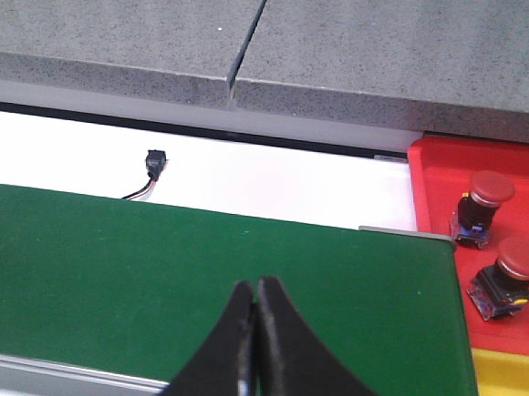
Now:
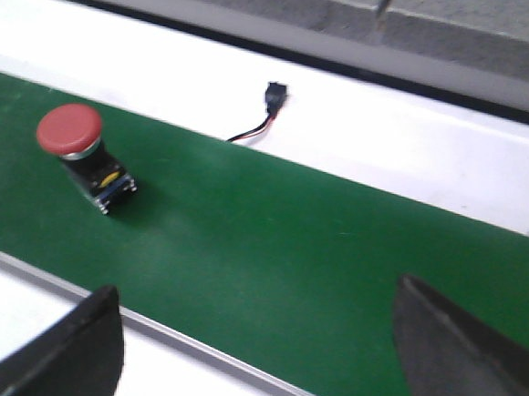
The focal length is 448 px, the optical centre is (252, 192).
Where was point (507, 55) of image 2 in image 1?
[330, 104]
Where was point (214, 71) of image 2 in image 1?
[98, 147]
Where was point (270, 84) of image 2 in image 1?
[149, 151]
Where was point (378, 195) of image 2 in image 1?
[246, 217]
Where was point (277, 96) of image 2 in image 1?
[157, 160]
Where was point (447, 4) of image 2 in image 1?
[279, 71]
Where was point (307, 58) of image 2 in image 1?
[181, 128]
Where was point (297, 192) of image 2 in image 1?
[179, 226]
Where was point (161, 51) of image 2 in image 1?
[45, 136]
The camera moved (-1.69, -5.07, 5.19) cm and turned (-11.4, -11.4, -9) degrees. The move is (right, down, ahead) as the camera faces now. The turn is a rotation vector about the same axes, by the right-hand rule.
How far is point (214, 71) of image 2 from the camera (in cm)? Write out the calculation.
Same point in image 1: (98, 147)
Lens distortion: small
Without the rotation = (98, 147) rotated by (11.4, 11.4, 9) degrees = (204, 41)
Disparity in y = 41 - 71 = -30 px
Pixels from centre = 41 - 192 = -151 px
Depth = (focal length * move down - pixels from centre * move ahead) / disparity = (448 * (-5.07) - (-151) * 5.19) / (-30) = (-2271.36 - (-783.69)) / (-30) = -1487.67 / (-30) = 49.6 cm
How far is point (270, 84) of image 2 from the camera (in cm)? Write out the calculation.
Same point in image 1: (149, 151)
Lens distortion: small
Without the rotation = (149, 151) rotated by (11.4, 11.4, 9) degrees = (252, 51)
Disparity in y = 51 - 84 = -33 px
Pixels from centre = 51 - 192 = -141 px
Depth = (focal length * move down - pixels from centre * move ahead) / disparity = (448 * (-5.07) - (-141) * 5.19) / (-33) = (-2271.36 - (-731.79)) / (-33) = -1539.57 / (-33) = 46.7 cm
